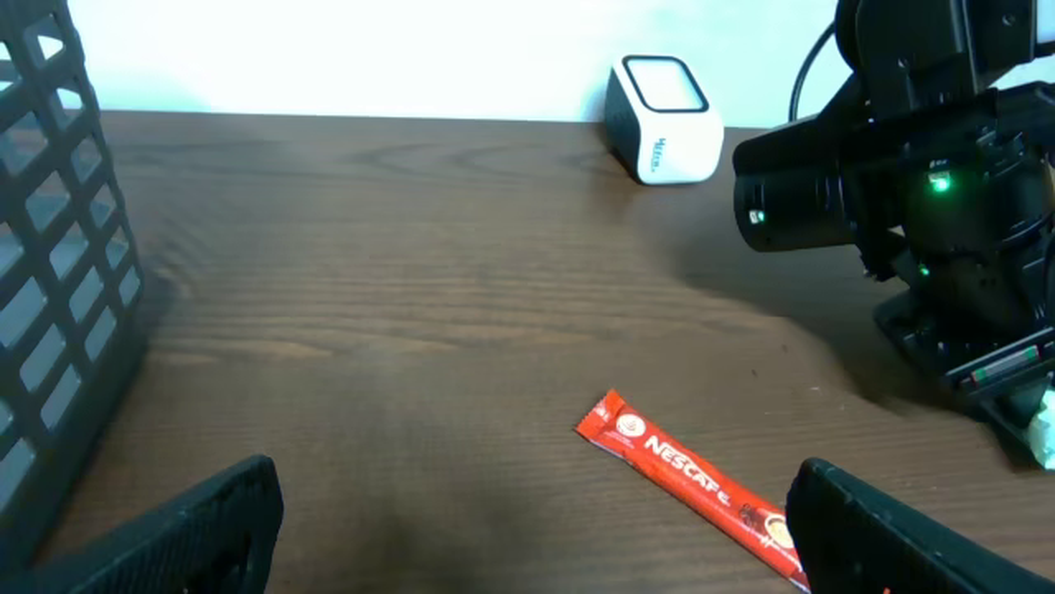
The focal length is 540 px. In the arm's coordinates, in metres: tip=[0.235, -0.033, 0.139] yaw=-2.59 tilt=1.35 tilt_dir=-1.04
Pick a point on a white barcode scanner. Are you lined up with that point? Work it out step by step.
White barcode scanner: pixel (665, 129)
Spot straight below the gripper: below the image
Offset right in the image ≈ 0.130 m
Offset up in the image ≈ 0.417 m
Image right, in the arm's axes = (cos(yaw), sin(yaw)) = (cos(-2.59), sin(-2.59)) = (-0.852, -0.524)
Image up, in the arm's axes = (-sin(yaw), cos(yaw)) = (0.524, -0.852)
Move = offset right * image right + offset up * image up = 0.130 * (-0.852, -0.524) + 0.417 * (0.524, -0.852) = (0.108, -0.423) m
New position = tip + move = (0.235, -0.033) + (0.108, -0.423) = (0.343, -0.456) m
Length of the move = sqrt(0.108^2 + (-0.423)^2) = 0.437 m
Lined up (within 0.02 m)? 0.437 >= 0.02, so no
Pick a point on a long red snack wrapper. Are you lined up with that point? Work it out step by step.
Long red snack wrapper: pixel (617, 429)
Spot straight below the gripper: below the image
Offset right in the image ≈ 0.061 m
Offset up in the image ≈ 0.122 m
Image right, in the arm's axes = (cos(yaw), sin(yaw)) = (cos(-2.59), sin(-2.59)) = (-0.852, -0.524)
Image up, in the arm's axes = (-sin(yaw), cos(yaw)) = (0.524, -0.852)
Move = offset right * image right + offset up * image up = 0.061 * (-0.852, -0.524) + 0.122 * (0.524, -0.852) = (0.012, -0.136) m
New position = tip + move = (0.235, -0.033) + (0.012, -0.136) = (0.247, -0.169) m
Length of the move = sqrt(0.012^2 + (-0.136)^2) = 0.137 m
Lined up (within 0.02 m)? 0.137 >= 0.02, so no
